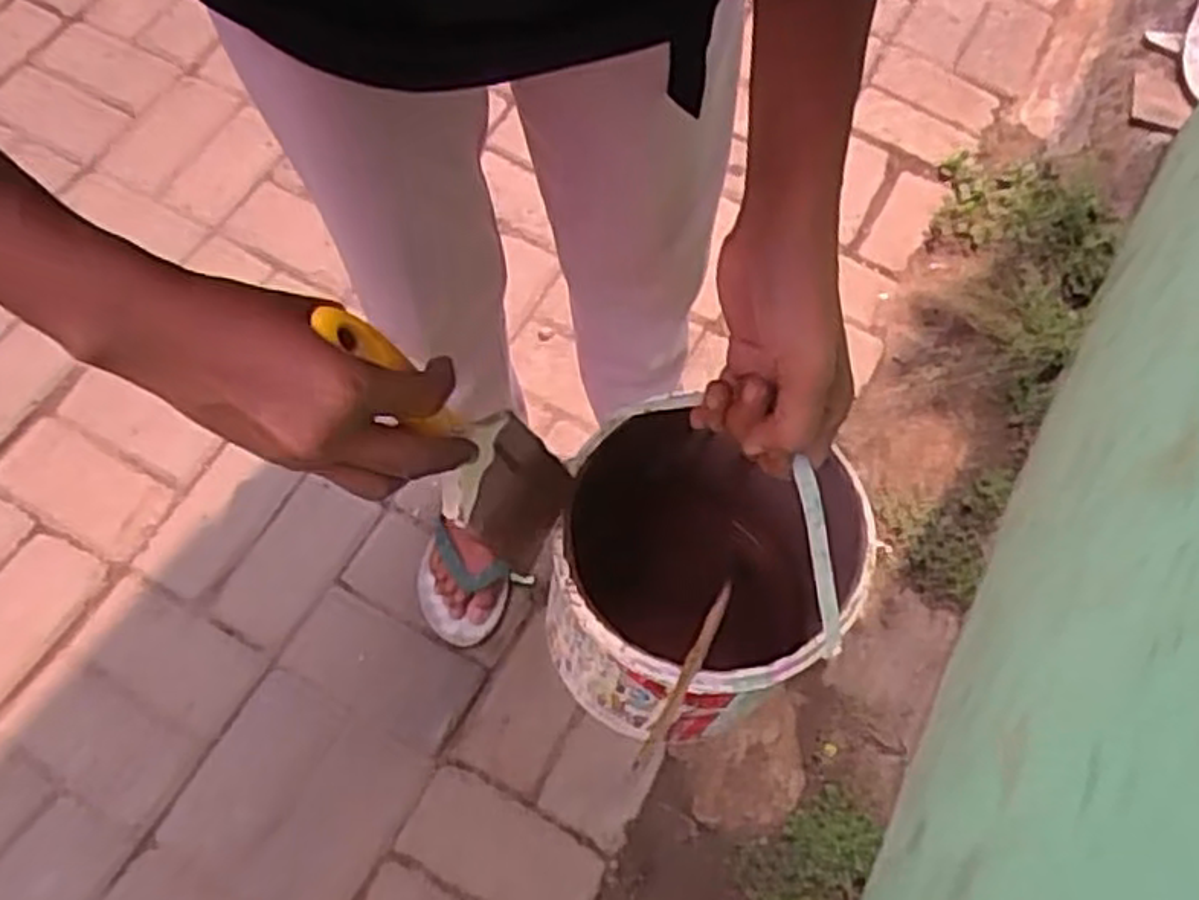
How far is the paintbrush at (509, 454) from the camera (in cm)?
48.2
